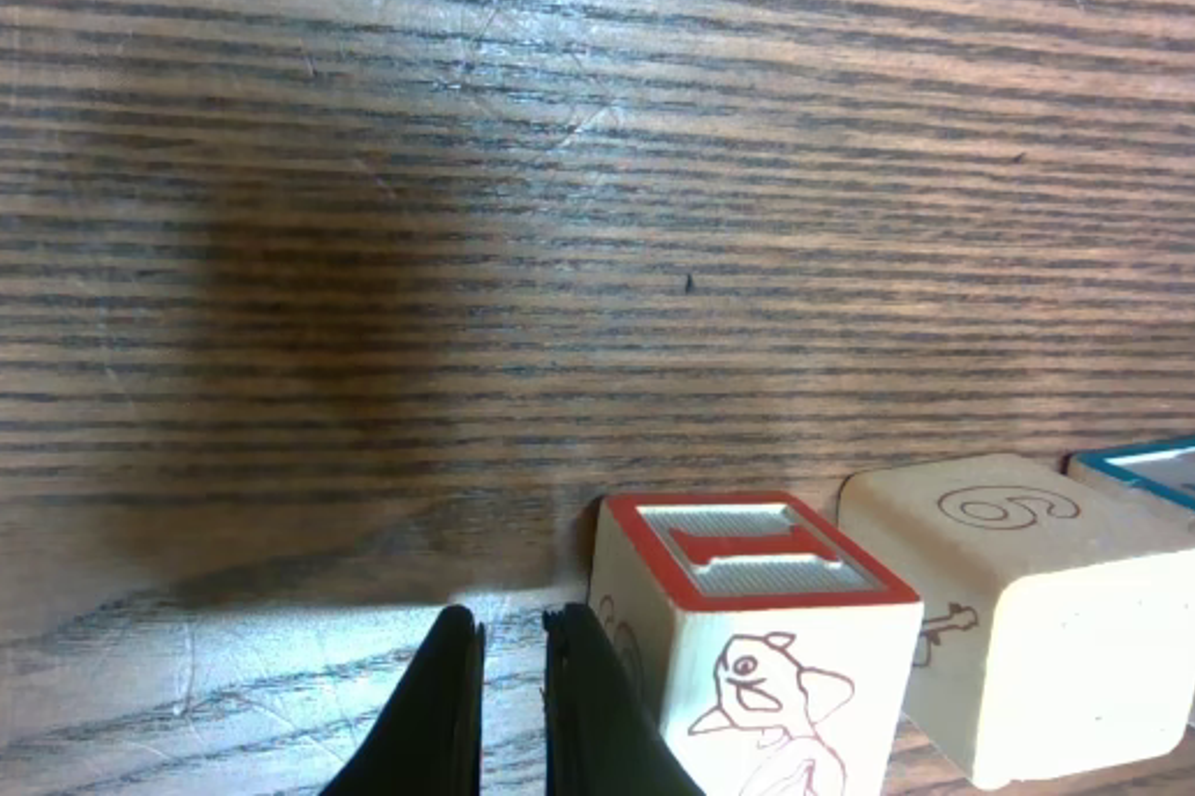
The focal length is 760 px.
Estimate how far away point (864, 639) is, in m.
0.081
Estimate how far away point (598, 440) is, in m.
0.103
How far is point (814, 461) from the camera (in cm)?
11.0
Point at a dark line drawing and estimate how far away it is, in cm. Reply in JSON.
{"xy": [994, 507], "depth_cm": 9.8}
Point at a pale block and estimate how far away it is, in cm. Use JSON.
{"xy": [1066, 588], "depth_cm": 8.4}
